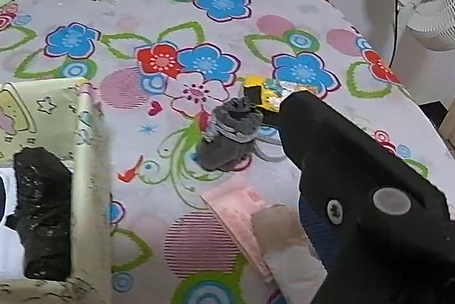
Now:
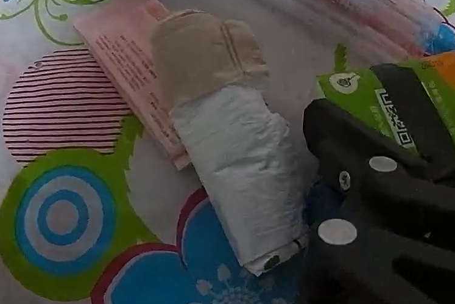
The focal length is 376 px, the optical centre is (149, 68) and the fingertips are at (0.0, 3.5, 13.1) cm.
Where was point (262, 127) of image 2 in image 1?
[310, 265]
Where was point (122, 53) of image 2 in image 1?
[236, 220]
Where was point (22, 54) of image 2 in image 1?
[169, 212]
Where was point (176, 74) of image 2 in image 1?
[270, 238]
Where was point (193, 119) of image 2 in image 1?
[277, 260]
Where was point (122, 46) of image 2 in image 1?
[236, 216]
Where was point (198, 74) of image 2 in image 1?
[279, 238]
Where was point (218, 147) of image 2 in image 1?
[289, 273]
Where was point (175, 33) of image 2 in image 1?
[268, 217]
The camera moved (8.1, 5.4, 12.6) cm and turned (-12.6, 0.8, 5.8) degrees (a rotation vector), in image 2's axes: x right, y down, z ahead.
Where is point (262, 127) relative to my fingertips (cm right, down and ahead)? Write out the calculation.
Match in image 1: (310, 265)
Lens distortion: too large to triangulate
Depth ≈ 11.2 cm
Right of the camera = (x − centre x) × depth / focal length = (262 − 149) × 11.2 / 376 = 3.4 cm
Down from the camera = (y − centre y) × depth / focal length = (127 − 68) × 11.2 / 376 = 1.8 cm
From the fingertips = (right, down, depth) − fingertips = (3.4, 1.8, 11.2) − (0.0, 3.5, 13.1) = (3.4, -1.7, -1.9) cm
If I closed now, would that point be between the fingertips? no
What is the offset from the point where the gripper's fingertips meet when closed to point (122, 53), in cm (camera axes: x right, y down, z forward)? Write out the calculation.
Match in image 1: (236, 220)
Lens distortion: too large to triangulate
Depth ≈ 15.5 cm
Right of the camera = (x − centre x) × depth / focal length = (122 − 149) × 15.5 / 376 = -1.1 cm
Down from the camera = (y − centre y) × depth / focal length = (53 − 68) × 15.5 / 376 = -0.6 cm
From the fingertips = (right, down, depth) − fingertips = (-1.1, -0.6, 15.5) − (0.0, 3.5, 13.1) = (-1.1, -4.1, 2.4) cm
If I closed now, would that point be between the fingertips? no
